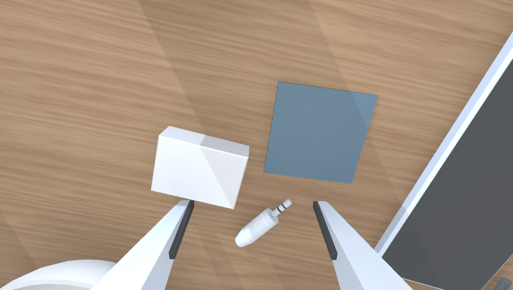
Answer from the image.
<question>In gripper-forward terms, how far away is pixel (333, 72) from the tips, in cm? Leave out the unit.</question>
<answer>0.6</answer>
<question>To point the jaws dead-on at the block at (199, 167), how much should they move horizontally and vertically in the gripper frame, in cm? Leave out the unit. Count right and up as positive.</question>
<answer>[-2.7, 2.9]</answer>
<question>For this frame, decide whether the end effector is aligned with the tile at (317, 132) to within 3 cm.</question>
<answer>no</answer>
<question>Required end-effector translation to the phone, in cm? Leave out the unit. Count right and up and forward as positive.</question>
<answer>[11.5, 0.7, -0.4]</answer>
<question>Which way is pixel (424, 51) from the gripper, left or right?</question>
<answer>right</answer>
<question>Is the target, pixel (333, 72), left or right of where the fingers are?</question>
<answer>right</answer>
